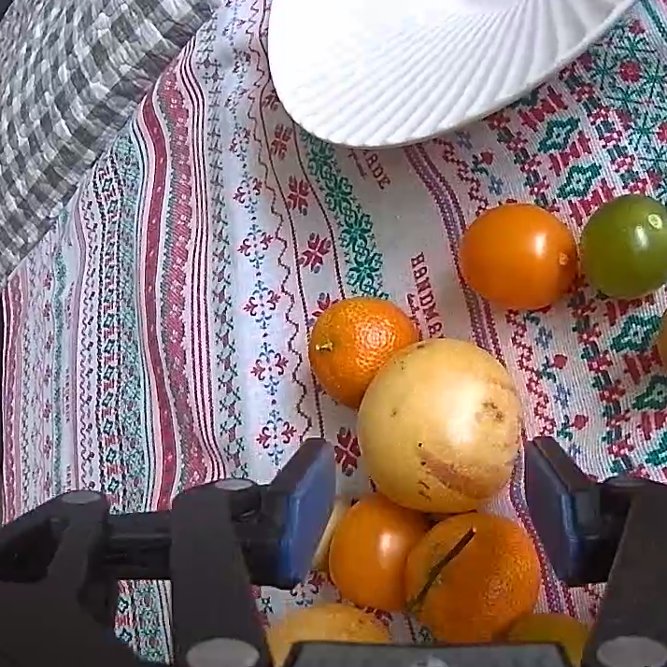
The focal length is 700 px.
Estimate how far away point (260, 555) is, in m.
0.097
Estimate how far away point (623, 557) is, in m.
0.077
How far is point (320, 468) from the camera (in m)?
0.121
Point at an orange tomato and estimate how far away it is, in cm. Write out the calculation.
Location: (517, 253)
Opposite edges: (517, 203), (517, 309)
Apparent span = 309 - 203 = 106 px
Physical span ≈ 3.0 cm
Distance = focal length × physical span / apparent span = 700 × 3.0 / 106 = 19.8 cm
